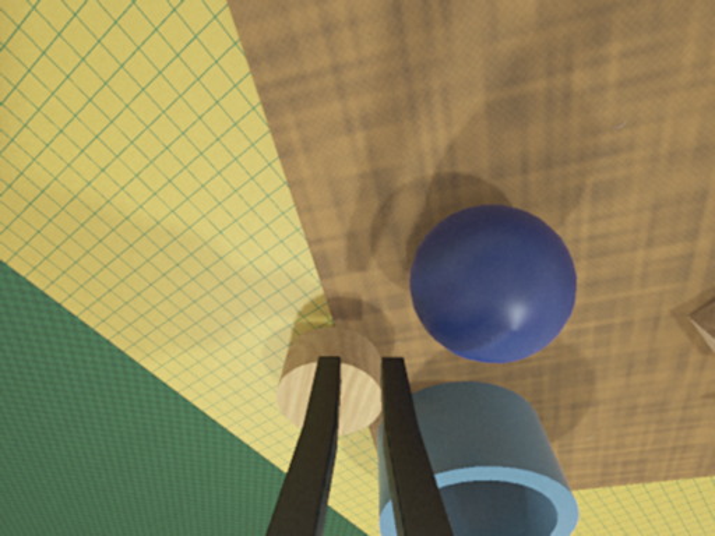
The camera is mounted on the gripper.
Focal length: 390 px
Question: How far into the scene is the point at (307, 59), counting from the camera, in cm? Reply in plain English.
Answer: Relative to the camera, the point at (307, 59) sits at a depth of 13.2 centimeters.

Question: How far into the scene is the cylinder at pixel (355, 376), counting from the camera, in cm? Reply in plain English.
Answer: Relative to the camera, the cylinder at pixel (355, 376) sits at a depth of 17.3 centimeters.

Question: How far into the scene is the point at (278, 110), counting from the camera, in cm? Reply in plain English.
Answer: Relative to the camera, the point at (278, 110) sits at a depth of 14.0 centimeters.

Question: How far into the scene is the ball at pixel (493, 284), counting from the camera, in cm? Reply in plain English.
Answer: Relative to the camera, the ball at pixel (493, 284) sits at a depth of 11.4 centimeters.

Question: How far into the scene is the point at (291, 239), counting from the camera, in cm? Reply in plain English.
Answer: Relative to the camera, the point at (291, 239) sits at a depth of 16.9 centimeters.

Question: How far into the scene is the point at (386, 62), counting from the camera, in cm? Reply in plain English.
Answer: Relative to the camera, the point at (386, 62) sits at a depth of 13.2 centimeters.

